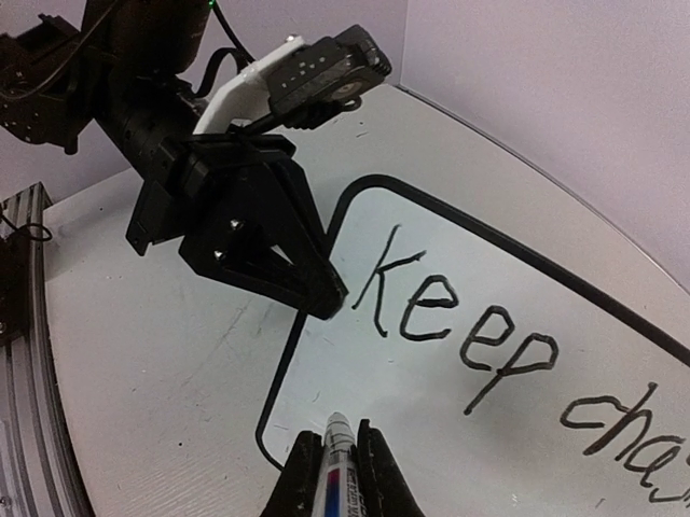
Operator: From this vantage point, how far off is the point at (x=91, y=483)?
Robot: 23.0cm from the camera.
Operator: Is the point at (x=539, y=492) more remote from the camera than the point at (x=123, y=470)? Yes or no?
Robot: No
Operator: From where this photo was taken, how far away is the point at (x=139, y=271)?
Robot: Somewhere near 38.5cm.
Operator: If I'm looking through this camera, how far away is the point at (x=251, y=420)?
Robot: It's 28.4cm away.
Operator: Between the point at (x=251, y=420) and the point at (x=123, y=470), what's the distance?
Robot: Around 12.4cm, point to point.
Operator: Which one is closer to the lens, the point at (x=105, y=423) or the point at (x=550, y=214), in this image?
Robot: The point at (x=105, y=423) sits closer.
